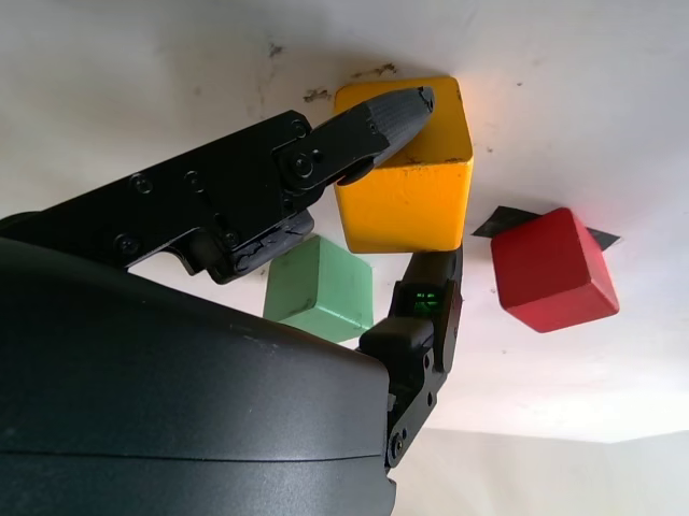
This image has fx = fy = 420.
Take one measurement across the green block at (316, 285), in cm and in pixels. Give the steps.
Real size ~ 6.8 cm
Opposite edges: (270, 269), (371, 305)
Size in pixels = sqrt((371 - 270)**2 + (305 - 269)**2) = 107 px
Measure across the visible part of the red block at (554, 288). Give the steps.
Real size ~ 6.2 cm
Opposite edges: (532, 222), (567, 326)
Size in pixels = sqrt((567 - 532)**2 + (326 - 222)**2) = 110 px
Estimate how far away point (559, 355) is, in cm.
42.0
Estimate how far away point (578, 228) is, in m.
0.22
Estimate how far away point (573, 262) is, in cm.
20.7
